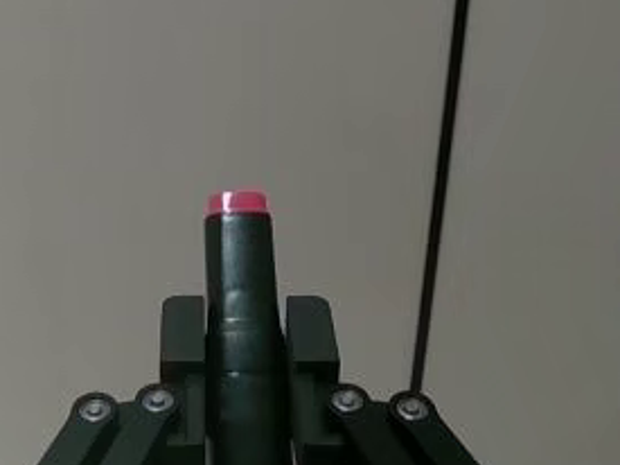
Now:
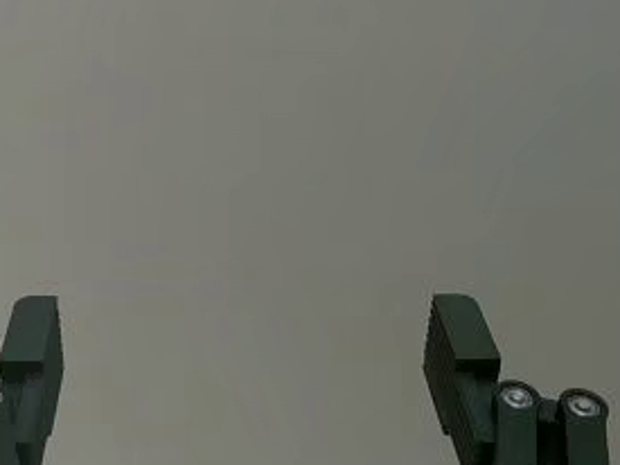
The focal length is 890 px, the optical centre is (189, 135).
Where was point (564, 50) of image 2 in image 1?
out of view
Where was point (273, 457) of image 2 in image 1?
out of view
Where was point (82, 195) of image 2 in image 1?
out of view
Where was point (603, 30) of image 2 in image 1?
out of view
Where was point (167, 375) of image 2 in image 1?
out of view
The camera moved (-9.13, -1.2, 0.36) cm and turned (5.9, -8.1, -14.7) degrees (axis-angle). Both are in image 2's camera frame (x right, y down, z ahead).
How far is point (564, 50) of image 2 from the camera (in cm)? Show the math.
Match in image 1: out of view, so can't triangulate
Estimated depth ~ 26.1 cm
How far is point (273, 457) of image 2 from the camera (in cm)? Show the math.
Match in image 1: out of view, so can't triangulate
Estimated depth ~ 34.0 cm
